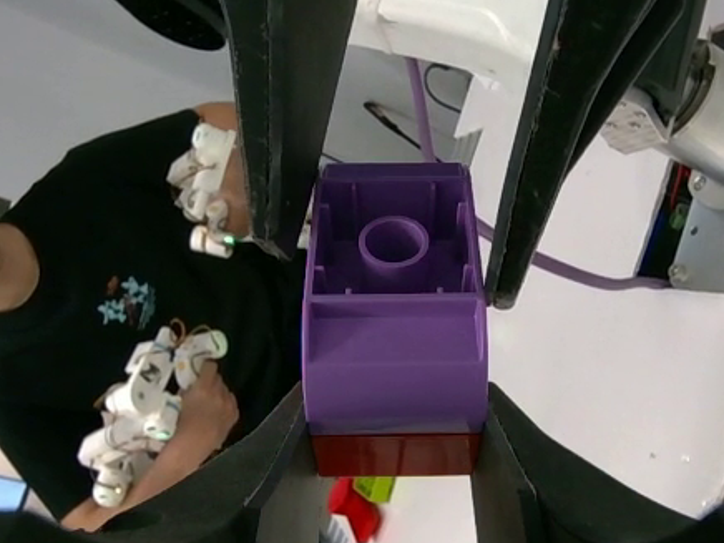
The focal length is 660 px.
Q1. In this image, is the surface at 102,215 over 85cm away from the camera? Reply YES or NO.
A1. YES

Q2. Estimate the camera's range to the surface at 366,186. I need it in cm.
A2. approximately 13.4cm

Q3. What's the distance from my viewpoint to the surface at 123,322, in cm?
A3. approximately 105.4cm

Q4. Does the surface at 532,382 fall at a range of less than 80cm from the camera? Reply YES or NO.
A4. YES

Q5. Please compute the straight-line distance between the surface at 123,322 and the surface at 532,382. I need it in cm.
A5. approximately 72.3cm

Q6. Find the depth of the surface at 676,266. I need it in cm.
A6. approximately 42.4cm

